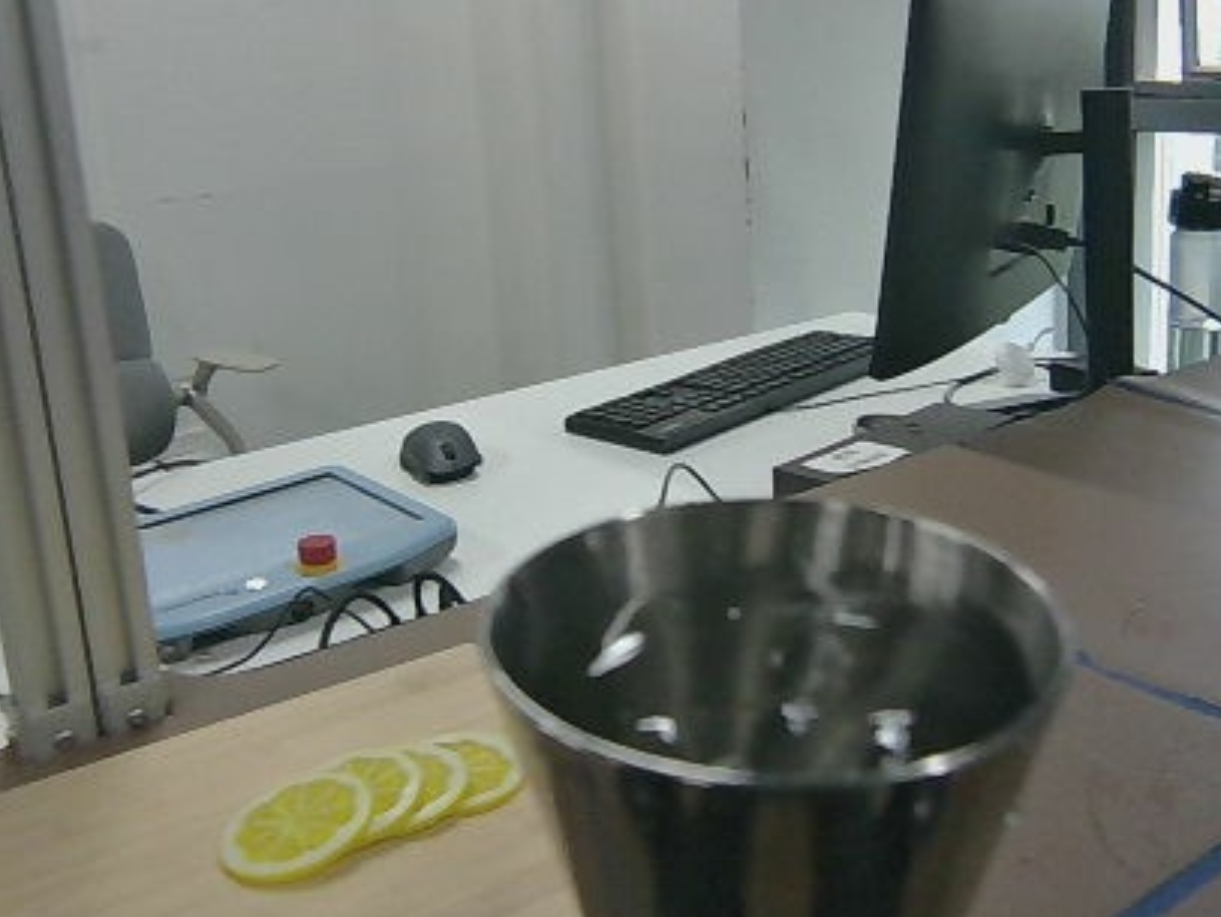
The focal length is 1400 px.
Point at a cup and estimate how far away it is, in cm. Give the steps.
Position in the image: (765, 849)
Edges: (539, 777), (1021, 777)
Size in pixels = 1021 − 539 = 482 px
Physical size ≈ 6.4 cm
Depth = focal length × physical size ÷ size in pixels = 1400 × 6.4 ÷ 482 = 18.6 cm
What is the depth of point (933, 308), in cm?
110.2
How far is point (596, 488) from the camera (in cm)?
126.4
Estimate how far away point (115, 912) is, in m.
0.493
